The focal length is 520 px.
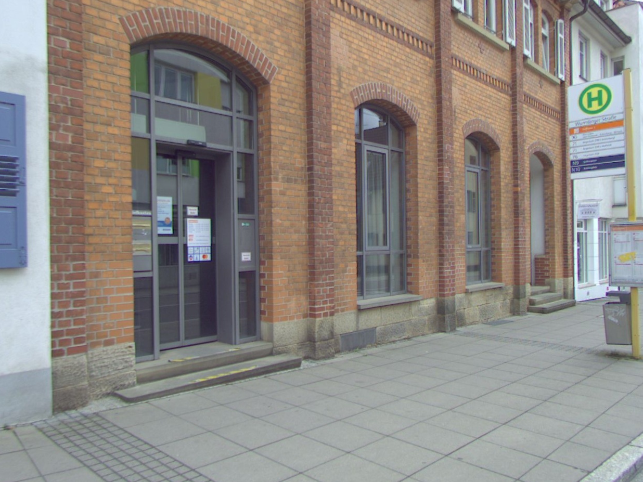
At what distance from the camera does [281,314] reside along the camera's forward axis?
6.49 m

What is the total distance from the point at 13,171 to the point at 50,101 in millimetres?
710

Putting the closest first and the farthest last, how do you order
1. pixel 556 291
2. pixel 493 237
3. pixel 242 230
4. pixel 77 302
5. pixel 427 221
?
pixel 77 302, pixel 242 230, pixel 427 221, pixel 493 237, pixel 556 291

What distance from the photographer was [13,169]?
3.90 m

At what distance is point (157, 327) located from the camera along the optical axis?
24.1 feet

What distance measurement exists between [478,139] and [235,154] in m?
7.05

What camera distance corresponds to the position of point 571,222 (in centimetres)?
1468

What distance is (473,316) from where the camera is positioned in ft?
34.2

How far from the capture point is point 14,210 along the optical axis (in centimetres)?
388

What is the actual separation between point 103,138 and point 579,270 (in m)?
14.4

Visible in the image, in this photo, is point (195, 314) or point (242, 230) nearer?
point (242, 230)

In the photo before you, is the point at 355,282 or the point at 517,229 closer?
the point at 355,282

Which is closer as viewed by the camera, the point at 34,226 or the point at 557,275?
the point at 34,226

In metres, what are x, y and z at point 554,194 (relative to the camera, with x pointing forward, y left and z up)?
(14.31, -6.17, 1.18)

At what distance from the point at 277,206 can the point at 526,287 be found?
7783 millimetres

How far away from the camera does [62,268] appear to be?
4326mm

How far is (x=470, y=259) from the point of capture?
1171 cm

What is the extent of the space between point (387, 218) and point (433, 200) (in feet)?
3.79

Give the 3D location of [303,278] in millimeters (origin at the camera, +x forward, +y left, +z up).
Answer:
(6805, 249, -477)

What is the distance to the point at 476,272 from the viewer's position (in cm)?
1198

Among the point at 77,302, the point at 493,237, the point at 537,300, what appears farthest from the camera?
the point at 537,300

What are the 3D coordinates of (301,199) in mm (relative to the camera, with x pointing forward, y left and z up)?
(6768, 270, 526)

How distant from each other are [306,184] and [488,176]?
6.32 metres
